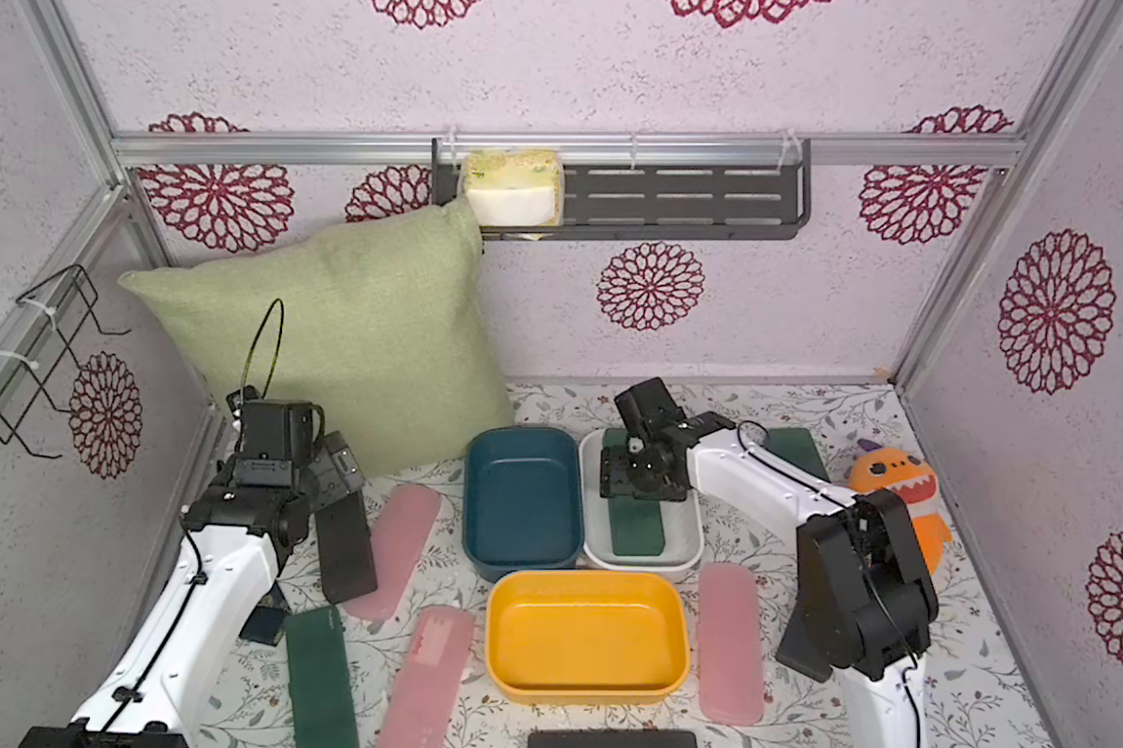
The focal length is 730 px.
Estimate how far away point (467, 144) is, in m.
0.940
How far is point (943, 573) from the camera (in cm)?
100.2
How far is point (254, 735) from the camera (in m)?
0.864
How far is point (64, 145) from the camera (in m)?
0.884
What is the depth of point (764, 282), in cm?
114.6
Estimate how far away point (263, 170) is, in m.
0.987
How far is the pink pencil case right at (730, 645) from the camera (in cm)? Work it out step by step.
Physical span ≈ 22.4 cm
Edges: (730, 562), (730, 728)
Apparent span = 728 − 562 = 166 px
Distance = focal length × physical span ÷ apparent span = 730 × 22.4 ÷ 166 = 98.5 cm
